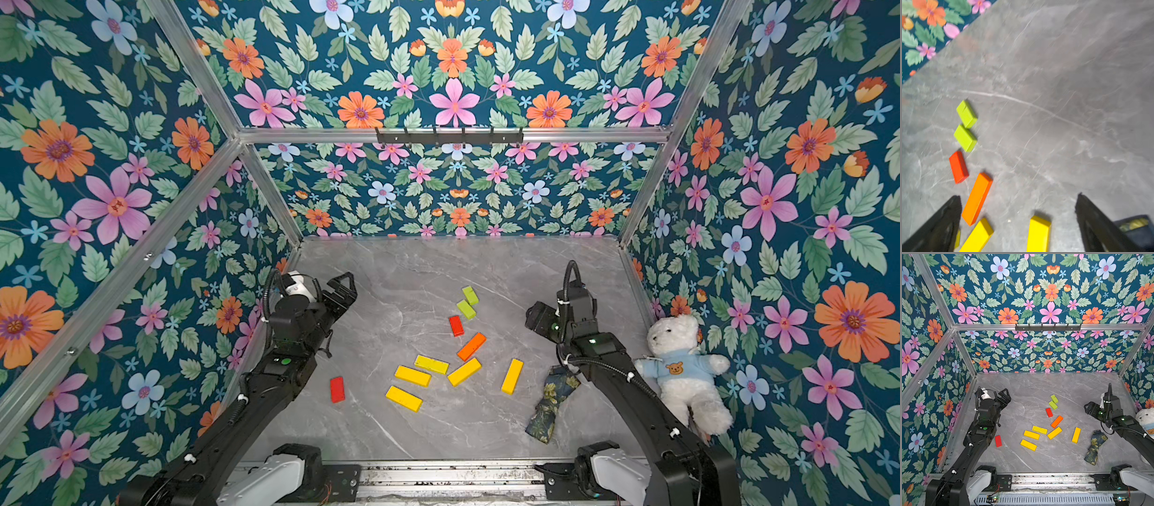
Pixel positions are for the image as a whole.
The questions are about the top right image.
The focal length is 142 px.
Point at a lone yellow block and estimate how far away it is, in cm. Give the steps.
Pixel: (1038, 232)
Edge pixels: (1028, 233), (1050, 235)
Span in the image = sqrt((1050 - 1028)^2 + (235 - 233)^2) = 22 px
True span ≈ 3.1 cm
Depth = focal length * true span / span in the image = 142 * 3.1 / 22 = 20.0 cm
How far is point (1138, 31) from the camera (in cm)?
20.3
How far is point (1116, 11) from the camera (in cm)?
22.3
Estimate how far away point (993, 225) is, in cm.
26.1
